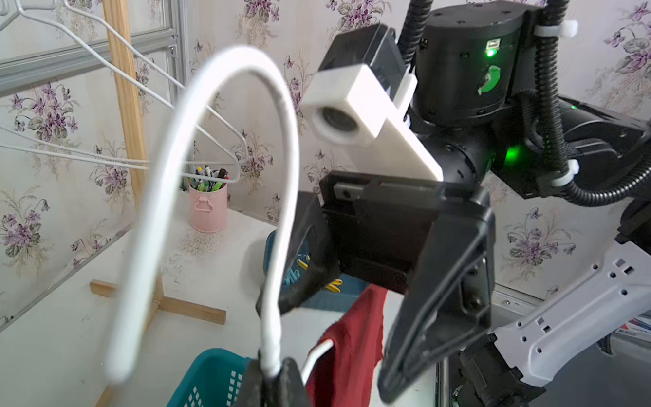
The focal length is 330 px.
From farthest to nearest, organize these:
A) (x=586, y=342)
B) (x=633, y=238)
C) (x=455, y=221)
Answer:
(x=586, y=342) → (x=633, y=238) → (x=455, y=221)

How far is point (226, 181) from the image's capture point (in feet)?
2.404

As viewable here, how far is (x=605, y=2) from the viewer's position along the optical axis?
55.1cm

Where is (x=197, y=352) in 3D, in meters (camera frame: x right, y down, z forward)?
(-0.222, 0.240, 0.547)

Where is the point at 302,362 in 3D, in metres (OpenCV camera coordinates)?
(-0.044, 0.258, 0.582)

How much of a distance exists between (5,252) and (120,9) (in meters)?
0.463

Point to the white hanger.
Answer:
(239, 56)

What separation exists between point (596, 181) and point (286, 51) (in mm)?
607

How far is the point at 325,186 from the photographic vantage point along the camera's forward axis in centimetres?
22.2

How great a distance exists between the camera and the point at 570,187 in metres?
0.242

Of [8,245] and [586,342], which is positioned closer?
[586,342]

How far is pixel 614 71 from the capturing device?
0.589m

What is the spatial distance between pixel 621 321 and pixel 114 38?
2.169ft

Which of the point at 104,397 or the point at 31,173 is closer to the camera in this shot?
the point at 104,397

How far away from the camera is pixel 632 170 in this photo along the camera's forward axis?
0.248 meters

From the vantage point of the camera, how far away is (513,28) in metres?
0.194

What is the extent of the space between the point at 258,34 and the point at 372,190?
62.9 centimetres

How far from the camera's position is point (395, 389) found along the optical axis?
152 mm
